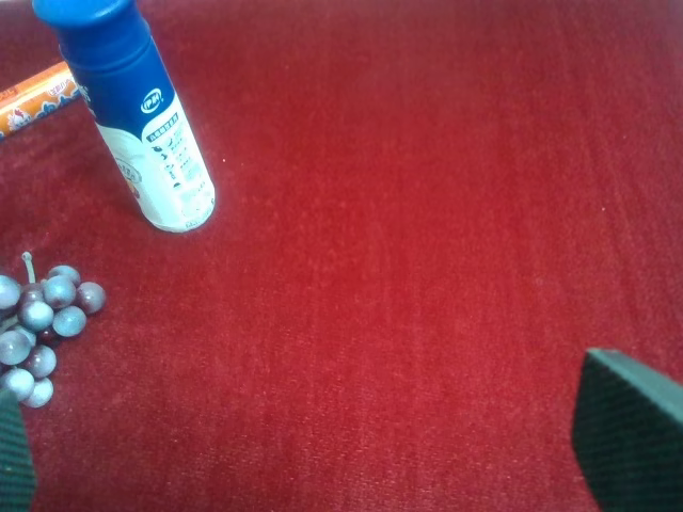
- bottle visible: True.
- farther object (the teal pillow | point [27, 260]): Not in this picture.
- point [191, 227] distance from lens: 45 cm.
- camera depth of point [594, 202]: 45 cm.
